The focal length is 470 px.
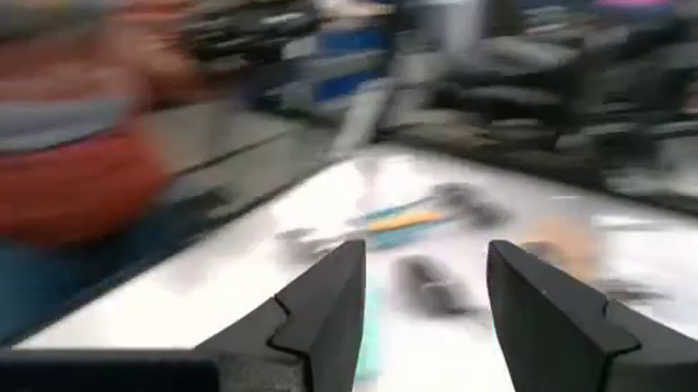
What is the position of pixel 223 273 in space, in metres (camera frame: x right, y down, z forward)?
(-0.106, 0.067, 0.409)

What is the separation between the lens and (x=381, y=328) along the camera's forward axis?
35.9 cm

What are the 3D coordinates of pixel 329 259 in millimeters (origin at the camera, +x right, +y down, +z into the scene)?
(-4, 13, 94)

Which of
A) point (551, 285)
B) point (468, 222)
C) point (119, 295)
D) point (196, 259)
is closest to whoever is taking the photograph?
point (551, 285)

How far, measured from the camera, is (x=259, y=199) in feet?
1.786

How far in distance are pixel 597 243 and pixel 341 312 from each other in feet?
1.734

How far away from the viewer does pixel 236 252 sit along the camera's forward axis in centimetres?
44.1

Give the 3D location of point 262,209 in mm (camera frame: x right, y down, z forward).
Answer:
(-94, 15, 523)

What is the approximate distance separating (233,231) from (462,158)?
1.362 feet

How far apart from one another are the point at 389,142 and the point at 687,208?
457 millimetres

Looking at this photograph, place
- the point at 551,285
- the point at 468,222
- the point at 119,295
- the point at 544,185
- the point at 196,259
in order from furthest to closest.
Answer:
the point at 544,185
the point at 468,222
the point at 196,259
the point at 119,295
the point at 551,285

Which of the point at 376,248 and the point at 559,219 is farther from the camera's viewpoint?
the point at 559,219

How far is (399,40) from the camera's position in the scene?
28.22 inches

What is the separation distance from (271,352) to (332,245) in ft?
1.318

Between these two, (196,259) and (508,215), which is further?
(508,215)

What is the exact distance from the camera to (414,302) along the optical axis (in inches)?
15.45

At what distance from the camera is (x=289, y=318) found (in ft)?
0.226

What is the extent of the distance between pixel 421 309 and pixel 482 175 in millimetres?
356

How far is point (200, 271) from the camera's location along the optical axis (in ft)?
1.351

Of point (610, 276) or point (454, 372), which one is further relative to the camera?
point (610, 276)

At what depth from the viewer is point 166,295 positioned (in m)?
0.378

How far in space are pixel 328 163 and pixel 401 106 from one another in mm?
194

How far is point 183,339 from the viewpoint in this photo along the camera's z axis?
1.102ft
